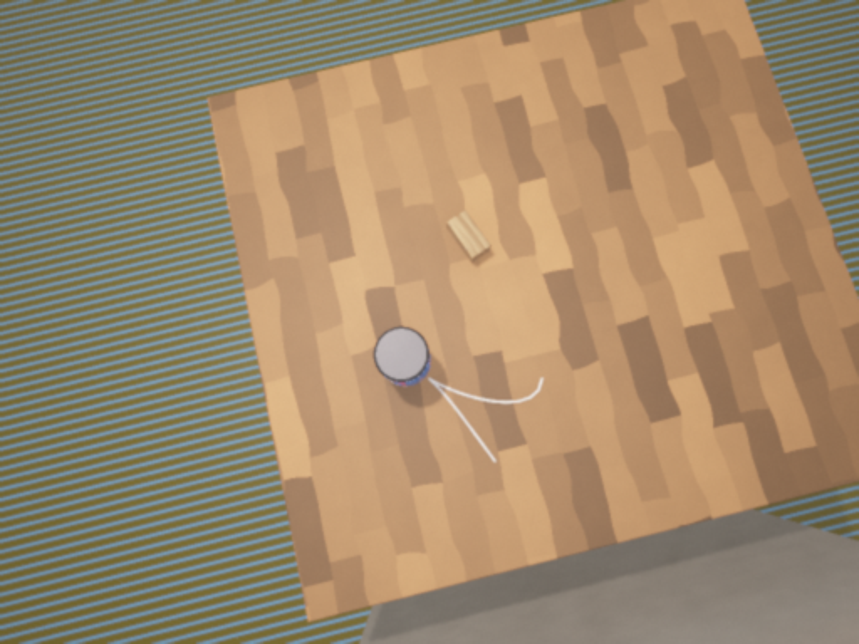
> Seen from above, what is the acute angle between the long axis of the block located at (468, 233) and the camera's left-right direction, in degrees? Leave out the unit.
56
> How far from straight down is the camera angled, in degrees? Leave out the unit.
10
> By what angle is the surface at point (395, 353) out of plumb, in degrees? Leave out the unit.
90
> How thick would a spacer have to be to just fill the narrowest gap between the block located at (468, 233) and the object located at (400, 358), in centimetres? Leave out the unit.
14
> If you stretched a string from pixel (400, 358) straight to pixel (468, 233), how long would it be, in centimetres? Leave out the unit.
23
